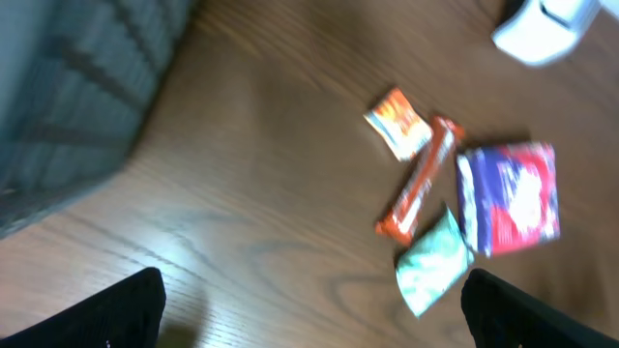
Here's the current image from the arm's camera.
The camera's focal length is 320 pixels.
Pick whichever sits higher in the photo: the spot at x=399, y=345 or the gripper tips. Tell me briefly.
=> In the photo, the gripper tips appear higher than the spot at x=399, y=345.
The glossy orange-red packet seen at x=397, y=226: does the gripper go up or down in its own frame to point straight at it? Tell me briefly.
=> The gripper should go down.
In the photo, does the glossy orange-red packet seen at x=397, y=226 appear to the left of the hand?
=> Nope.
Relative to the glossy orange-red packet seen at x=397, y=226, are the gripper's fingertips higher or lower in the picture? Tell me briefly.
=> The gripper's fingertips are lower in the picture.
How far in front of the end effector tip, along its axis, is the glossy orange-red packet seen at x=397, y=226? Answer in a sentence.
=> In the gripper's forward direction, the gap from the tips to the glossy orange-red packet seen at x=397, y=226 measures 0.259 m.
